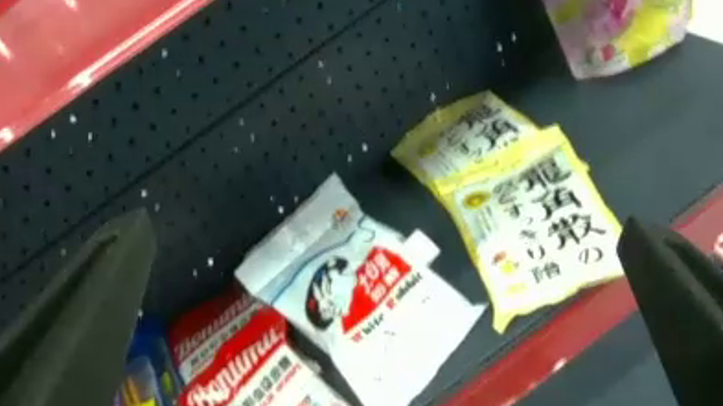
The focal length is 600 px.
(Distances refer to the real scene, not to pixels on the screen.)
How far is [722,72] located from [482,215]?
28.4 cm

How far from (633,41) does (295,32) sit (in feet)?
1.144

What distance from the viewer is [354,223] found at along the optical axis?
608mm

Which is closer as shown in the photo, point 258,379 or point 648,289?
point 648,289

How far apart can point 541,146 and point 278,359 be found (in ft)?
1.086

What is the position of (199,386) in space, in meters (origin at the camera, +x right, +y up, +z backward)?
(-0.152, -0.173, -0.552)

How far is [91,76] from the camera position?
0.226 m

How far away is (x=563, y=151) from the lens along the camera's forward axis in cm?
60.2

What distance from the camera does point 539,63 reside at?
28.73 inches

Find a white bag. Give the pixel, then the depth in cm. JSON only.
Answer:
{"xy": [367, 294], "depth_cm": 55.2}

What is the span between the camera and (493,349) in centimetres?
50.9

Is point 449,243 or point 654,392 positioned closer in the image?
point 449,243

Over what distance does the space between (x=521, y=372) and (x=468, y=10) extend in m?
0.390

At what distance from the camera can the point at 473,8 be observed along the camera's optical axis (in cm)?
68.2

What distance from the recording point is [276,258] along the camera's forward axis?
60.3cm

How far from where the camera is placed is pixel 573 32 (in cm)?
66.2

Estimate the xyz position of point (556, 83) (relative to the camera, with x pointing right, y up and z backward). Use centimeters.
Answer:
(21.8, 13.2, -70.2)

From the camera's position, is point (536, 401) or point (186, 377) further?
point (536, 401)

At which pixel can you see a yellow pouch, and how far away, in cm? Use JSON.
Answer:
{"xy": [519, 204], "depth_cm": 57.4}
